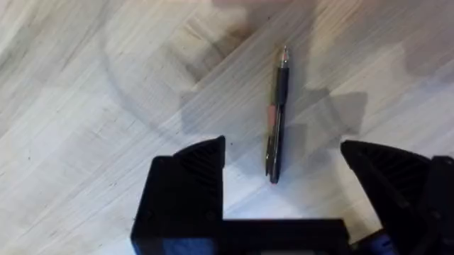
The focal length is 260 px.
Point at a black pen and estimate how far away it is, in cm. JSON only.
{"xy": [277, 110], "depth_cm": 25.7}
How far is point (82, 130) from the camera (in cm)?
27.3
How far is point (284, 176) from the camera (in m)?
0.29
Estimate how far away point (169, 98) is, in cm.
25.7
